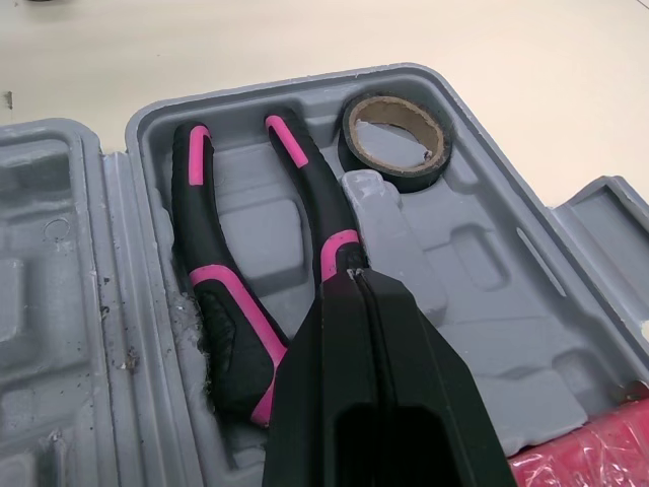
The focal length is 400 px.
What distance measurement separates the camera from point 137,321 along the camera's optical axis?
99 millimetres

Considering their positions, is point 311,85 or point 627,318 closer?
point 627,318

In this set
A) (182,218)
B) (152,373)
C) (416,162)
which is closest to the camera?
(152,373)

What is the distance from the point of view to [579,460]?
3.59 inches

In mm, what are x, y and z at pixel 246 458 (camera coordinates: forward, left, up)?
(93, 18, -50)

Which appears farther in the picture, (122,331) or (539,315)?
(539,315)

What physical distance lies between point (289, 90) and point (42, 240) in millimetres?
94

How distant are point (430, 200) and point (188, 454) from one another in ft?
0.342

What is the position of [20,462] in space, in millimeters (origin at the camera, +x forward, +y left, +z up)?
(85, 65, -46)

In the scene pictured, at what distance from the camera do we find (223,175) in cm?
13.7

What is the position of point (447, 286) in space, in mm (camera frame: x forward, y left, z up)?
(121, -38, -12)

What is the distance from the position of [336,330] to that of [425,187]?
0.085 m

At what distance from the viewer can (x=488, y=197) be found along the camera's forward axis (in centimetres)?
13.7

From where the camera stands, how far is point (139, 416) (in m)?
0.088

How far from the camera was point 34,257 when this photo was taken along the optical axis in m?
0.115

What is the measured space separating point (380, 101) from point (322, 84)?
0.90 inches

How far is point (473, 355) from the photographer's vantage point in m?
0.111

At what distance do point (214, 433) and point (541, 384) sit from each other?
0.273 ft

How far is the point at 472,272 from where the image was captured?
12.4 cm

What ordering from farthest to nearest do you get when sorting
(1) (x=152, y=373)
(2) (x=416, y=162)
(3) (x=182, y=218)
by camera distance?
(2) (x=416, y=162)
(3) (x=182, y=218)
(1) (x=152, y=373)

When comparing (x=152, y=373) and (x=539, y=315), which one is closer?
(x=152, y=373)

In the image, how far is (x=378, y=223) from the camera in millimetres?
121
